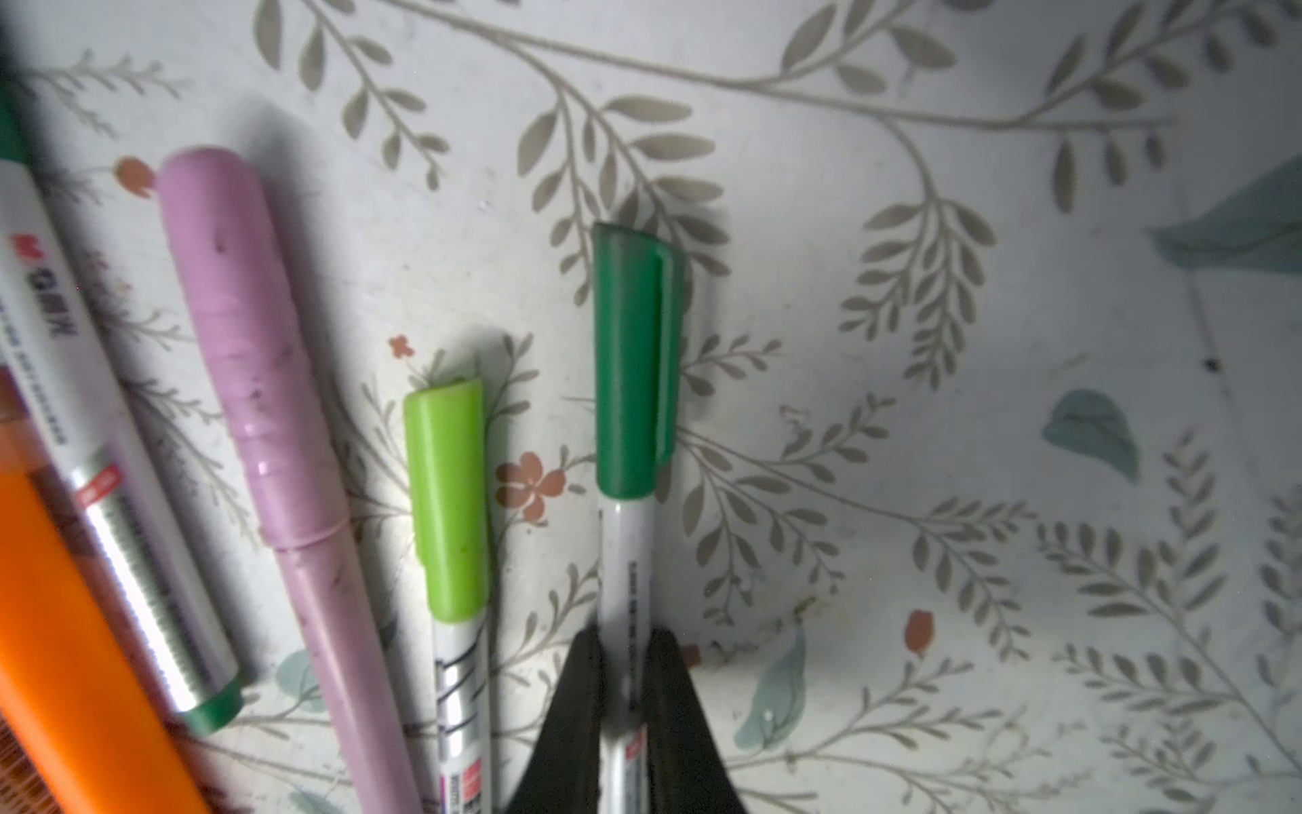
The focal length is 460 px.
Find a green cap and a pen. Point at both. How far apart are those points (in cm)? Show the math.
Green cap: at (445, 411), depth ~ 7.4 cm
Pen: at (219, 230), depth ~ 6.7 cm
Difference in the image plane ~ 3.9 cm
Depth difference = 7.4 - 6.7 = 0.7 cm
Distance = sqrt(difference in the image plane**2 + depth difference**2) = sqrt(3.9**2 + 0.7**2) = 4.0 cm
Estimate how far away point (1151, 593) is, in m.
0.092
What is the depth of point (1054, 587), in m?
0.092
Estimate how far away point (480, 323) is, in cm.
8.0
